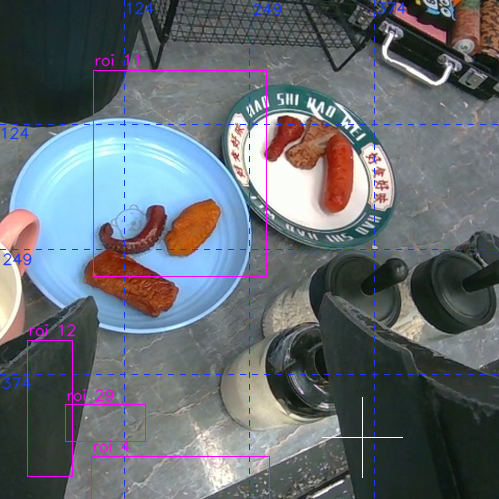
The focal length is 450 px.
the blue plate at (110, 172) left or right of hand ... Left
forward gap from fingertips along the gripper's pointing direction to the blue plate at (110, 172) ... 9.2 inches
